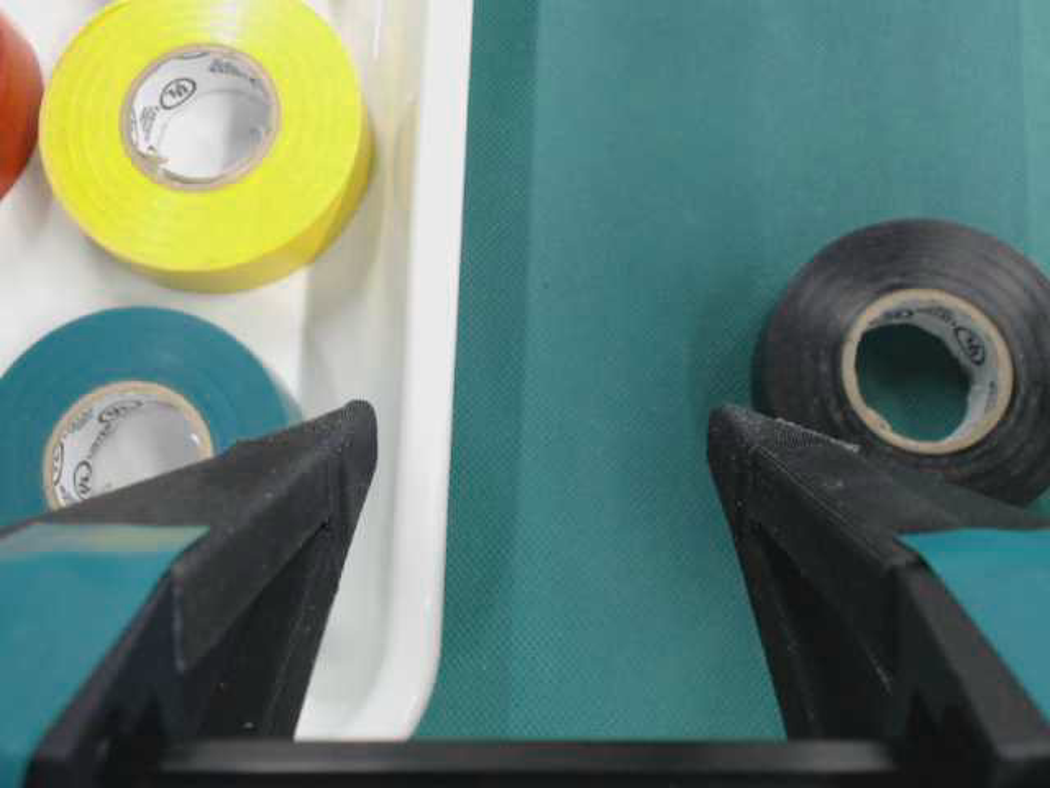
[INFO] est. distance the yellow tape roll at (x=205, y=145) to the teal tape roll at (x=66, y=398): 2.9 in.
